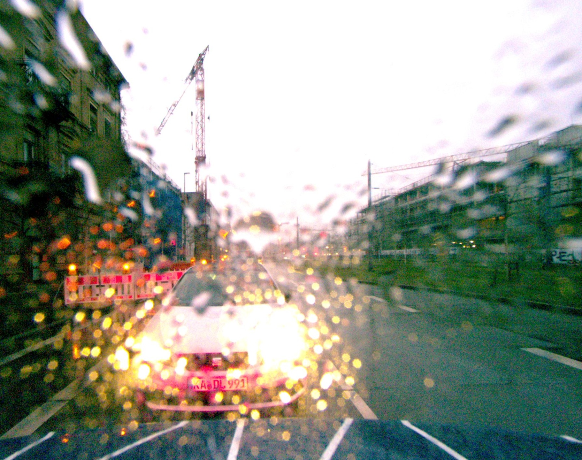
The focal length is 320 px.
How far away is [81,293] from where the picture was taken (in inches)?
363

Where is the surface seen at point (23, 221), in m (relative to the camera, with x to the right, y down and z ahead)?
(-12.06, -0.44, 12.67)

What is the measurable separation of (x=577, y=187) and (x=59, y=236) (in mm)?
61032

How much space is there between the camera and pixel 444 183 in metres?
82.6

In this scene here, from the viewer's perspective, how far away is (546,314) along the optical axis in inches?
329

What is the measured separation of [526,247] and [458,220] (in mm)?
20998

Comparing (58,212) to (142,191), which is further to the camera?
(142,191)

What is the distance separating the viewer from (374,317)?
321 inches

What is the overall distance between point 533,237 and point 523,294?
179 feet

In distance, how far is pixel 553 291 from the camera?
1372 cm

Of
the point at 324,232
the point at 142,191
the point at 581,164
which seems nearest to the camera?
the point at 142,191

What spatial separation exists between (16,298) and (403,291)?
14.9 metres

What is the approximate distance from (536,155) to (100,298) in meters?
65.3

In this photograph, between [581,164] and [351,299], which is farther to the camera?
[581,164]

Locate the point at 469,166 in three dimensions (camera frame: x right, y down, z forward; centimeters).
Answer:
(3554, -1246, 7341)

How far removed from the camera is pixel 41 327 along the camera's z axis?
6.88 meters

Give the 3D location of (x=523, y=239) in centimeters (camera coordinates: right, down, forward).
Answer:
(3800, 209, 6012)

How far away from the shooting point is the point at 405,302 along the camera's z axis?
10.4m

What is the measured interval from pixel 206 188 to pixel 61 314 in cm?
3066

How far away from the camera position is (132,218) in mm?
24825

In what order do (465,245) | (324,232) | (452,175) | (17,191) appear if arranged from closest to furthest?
(17,191)
(324,232)
(465,245)
(452,175)

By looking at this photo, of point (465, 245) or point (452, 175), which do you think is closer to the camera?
point (465, 245)

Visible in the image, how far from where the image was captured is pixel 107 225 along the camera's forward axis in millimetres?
20118
